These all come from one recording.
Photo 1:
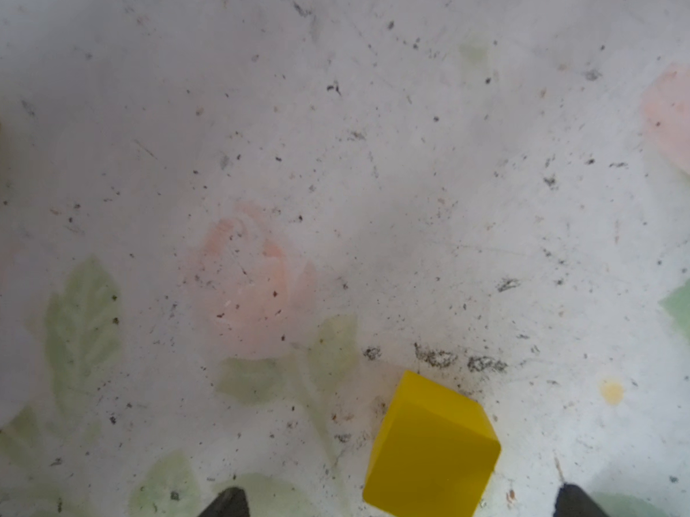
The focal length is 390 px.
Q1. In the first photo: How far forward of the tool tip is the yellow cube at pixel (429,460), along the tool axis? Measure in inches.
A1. 0.5 inches

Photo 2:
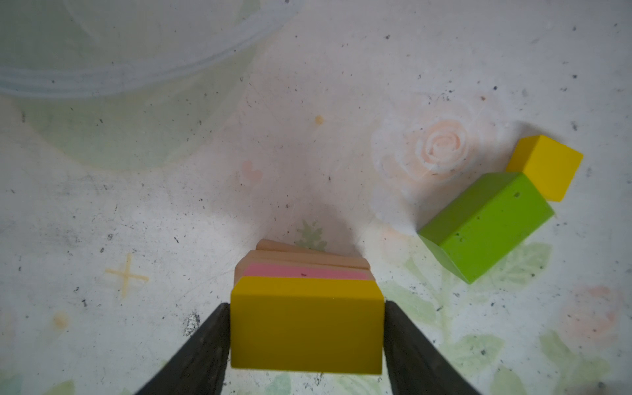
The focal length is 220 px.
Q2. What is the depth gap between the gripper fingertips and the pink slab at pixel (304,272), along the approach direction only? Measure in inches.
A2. 0.6 inches

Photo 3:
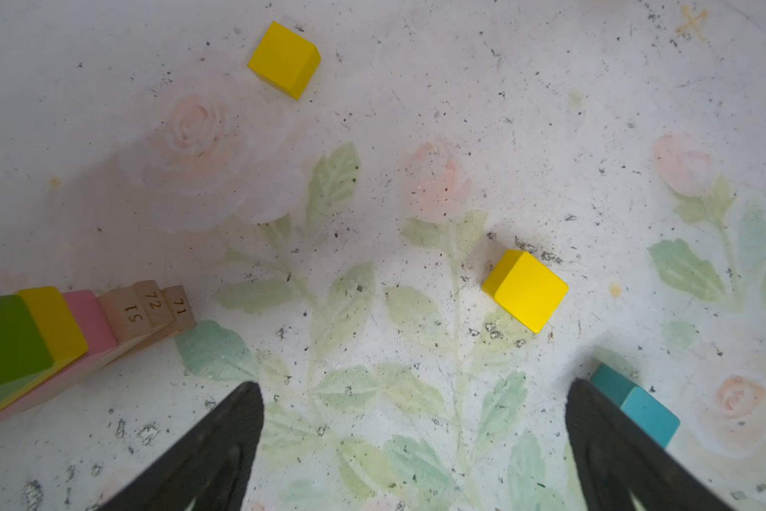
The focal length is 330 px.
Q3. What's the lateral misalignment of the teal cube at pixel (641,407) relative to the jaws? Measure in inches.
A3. Right 4.6 inches

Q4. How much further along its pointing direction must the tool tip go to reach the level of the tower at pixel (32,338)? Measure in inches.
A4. 1.2 inches

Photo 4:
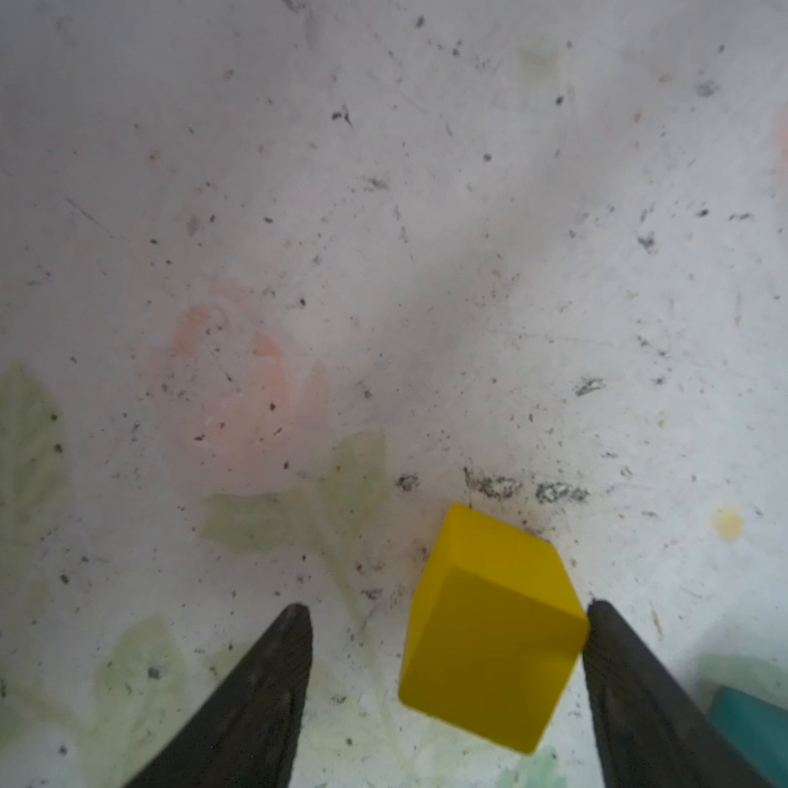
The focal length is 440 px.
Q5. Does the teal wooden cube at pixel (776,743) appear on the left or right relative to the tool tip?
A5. Right

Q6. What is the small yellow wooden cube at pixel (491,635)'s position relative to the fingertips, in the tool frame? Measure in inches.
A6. Right 0.3 inches, up 0.3 inches, back 0.2 inches

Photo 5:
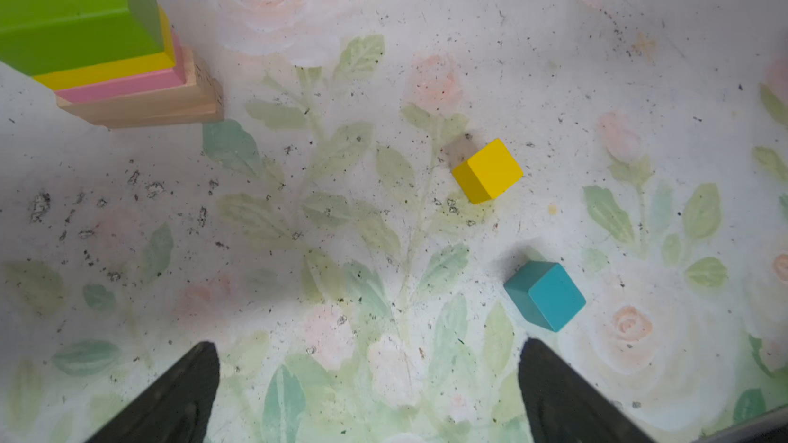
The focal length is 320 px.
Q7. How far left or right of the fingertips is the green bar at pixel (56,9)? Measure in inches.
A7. Left 4.8 inches

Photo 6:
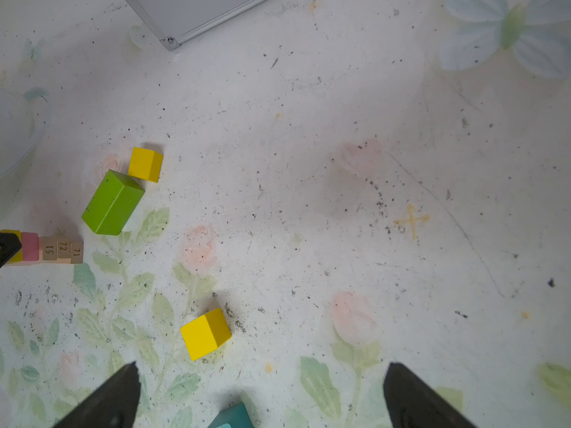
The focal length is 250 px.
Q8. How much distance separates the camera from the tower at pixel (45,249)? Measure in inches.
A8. 10.8 inches

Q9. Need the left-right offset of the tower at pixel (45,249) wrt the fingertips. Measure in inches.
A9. Left 9.2 inches

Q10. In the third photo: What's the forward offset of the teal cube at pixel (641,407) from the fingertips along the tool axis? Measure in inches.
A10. 1.9 inches

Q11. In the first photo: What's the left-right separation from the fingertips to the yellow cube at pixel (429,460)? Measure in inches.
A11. Right 0.3 inches

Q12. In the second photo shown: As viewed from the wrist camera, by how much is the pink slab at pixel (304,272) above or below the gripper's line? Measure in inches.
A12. Up 0.3 inches

